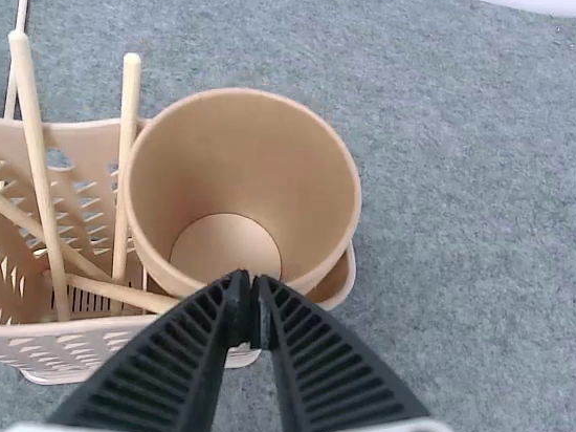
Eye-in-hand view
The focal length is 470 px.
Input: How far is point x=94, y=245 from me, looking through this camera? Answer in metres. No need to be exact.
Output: 0.25 m.
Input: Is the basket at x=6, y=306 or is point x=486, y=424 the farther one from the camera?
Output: Point x=486, y=424.
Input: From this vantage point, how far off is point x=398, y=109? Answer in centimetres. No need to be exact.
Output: 42 cm.
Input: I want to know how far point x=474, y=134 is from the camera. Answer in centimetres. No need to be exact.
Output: 43 cm.
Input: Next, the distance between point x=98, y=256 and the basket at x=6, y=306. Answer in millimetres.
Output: 49 mm.
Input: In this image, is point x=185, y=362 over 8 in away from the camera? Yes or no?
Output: No.
